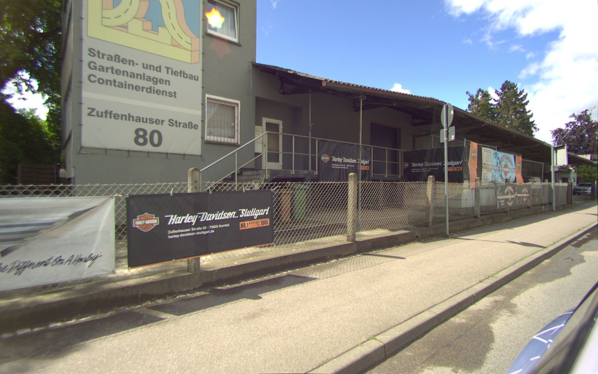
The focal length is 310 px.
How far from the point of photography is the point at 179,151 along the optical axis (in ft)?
29.4

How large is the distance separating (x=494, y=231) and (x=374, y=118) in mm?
7741

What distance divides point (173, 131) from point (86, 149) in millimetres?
2161

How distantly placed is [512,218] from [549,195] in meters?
6.00

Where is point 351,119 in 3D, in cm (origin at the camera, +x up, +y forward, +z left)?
(275, 1381, -250)

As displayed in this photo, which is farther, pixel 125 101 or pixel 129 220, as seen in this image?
pixel 125 101

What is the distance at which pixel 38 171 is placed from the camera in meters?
12.1

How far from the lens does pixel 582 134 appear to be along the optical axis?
64.3 metres

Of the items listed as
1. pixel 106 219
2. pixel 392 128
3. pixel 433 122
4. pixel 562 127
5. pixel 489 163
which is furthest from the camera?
pixel 562 127

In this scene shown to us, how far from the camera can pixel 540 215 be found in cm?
1279

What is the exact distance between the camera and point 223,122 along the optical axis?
10.1m

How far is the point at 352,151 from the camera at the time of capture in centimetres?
1128

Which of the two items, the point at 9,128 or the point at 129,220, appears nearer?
the point at 129,220

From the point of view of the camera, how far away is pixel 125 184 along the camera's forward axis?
807cm

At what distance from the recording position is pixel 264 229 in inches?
299

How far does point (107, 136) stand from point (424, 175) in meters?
11.0

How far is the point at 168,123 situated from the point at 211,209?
18.8 feet

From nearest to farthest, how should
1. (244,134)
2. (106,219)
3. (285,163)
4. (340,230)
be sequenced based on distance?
1. (106,219)
2. (340,230)
3. (244,134)
4. (285,163)

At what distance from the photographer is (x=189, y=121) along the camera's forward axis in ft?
30.0

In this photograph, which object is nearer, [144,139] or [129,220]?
[129,220]

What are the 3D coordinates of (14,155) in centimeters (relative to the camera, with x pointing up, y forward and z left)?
(100, 1158, 1049)

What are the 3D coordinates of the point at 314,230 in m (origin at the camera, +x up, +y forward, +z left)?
(-1.08, 7.38, -0.47)

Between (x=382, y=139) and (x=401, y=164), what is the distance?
2.90m
